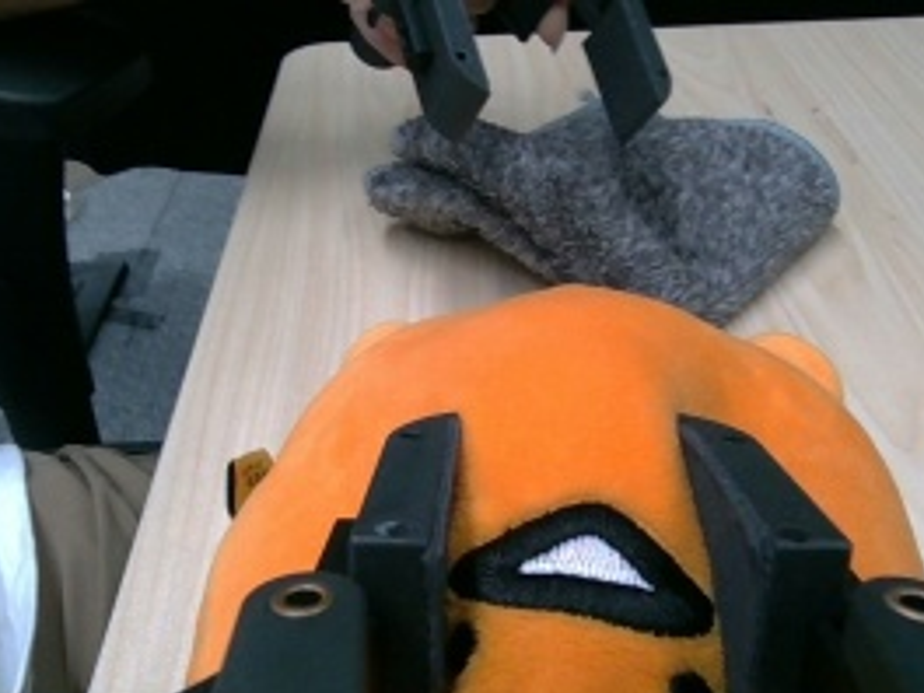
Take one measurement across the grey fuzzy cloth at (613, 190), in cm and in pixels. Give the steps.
True span ≈ 16.5 cm
Opposite edges: (395, 136), (813, 240)
Apparent span = √((813 - 395)² + (240 - 136)²) = 431 px
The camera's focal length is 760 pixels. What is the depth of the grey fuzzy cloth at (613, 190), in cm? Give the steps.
Depth = focal length × true span / apparent span = 760 × 16.5 / 431 = 29.1 cm
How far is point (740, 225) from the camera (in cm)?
28.5
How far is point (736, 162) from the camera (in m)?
0.307
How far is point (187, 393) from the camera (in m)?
0.263
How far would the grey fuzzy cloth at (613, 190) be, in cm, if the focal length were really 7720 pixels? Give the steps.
Depth = focal length × true span / apparent span = 7720 × 16.5 / 431 = 295.5 cm
